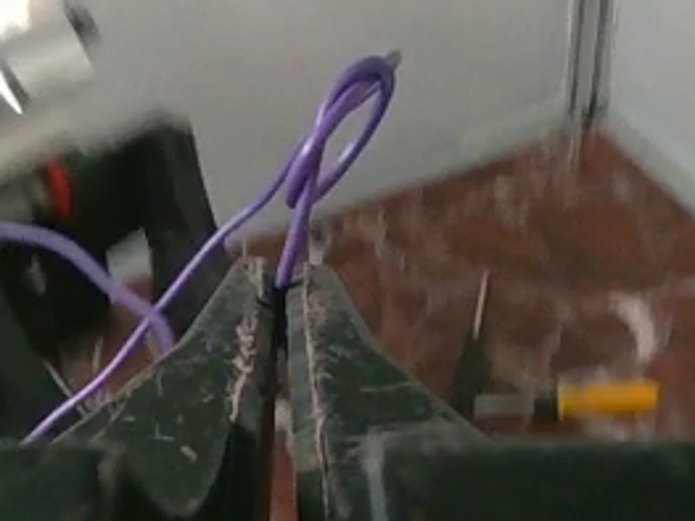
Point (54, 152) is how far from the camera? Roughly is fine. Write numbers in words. Thirty-seven centimetres
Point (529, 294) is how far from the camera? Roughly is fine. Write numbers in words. Eighty-six centimetres
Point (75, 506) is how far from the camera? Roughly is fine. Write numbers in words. Three centimetres
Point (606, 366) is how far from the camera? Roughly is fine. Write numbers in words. Eighty centimetres
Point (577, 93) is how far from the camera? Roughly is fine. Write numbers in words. One hundred five centimetres
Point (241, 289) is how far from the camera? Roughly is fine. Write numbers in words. Thirteen centimetres
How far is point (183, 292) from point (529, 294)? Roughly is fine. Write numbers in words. Forty-nine centimetres
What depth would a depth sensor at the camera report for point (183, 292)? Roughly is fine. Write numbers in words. Forty-two centimetres
